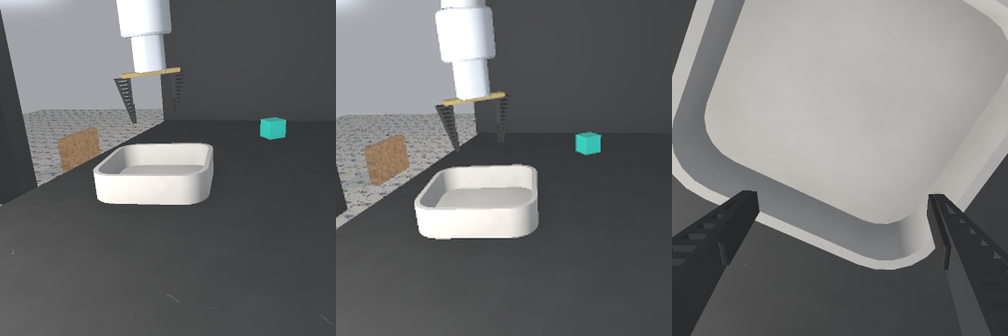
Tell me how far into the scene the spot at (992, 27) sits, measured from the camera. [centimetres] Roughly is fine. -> 19 centimeters
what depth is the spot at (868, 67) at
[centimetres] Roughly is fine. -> 20 centimeters
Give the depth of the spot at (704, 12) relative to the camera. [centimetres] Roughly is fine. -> 16 centimeters
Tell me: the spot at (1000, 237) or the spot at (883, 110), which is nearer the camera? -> the spot at (883, 110)
